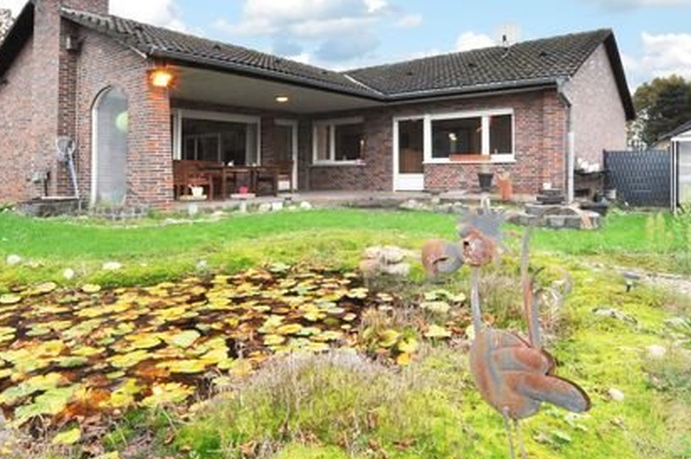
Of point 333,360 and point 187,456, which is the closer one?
point 187,456

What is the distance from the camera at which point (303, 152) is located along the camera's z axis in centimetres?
1804

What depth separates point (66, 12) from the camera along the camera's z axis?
1205cm

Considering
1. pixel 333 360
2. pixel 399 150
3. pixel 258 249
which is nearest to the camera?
pixel 333 360

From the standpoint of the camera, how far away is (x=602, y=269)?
5400 mm

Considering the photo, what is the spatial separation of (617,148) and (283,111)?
32.8 ft

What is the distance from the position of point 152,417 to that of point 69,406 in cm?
36

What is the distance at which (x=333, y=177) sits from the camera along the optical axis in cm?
1732

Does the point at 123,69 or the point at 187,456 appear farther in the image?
the point at 123,69

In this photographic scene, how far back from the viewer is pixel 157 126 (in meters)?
10.4

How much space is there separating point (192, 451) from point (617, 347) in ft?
7.48

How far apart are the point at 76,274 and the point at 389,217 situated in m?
6.46

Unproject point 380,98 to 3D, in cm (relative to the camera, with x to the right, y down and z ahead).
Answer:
(92, -341, 1494)

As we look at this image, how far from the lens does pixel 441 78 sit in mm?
15572

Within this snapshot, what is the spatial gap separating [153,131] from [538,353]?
10108 millimetres

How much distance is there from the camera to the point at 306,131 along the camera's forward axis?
18.0m

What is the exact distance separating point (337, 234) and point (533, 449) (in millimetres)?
4639

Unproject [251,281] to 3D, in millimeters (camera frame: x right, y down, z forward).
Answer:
(-771, 429, 4640)

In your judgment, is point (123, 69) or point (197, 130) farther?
point (197, 130)

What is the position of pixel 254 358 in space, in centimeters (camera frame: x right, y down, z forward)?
(-44, 64, 276)

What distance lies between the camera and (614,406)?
2.32 meters

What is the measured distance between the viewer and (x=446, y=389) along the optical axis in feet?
7.86

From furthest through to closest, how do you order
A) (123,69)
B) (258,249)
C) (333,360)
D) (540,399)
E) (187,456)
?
(123,69) → (258,249) → (333,360) → (187,456) → (540,399)
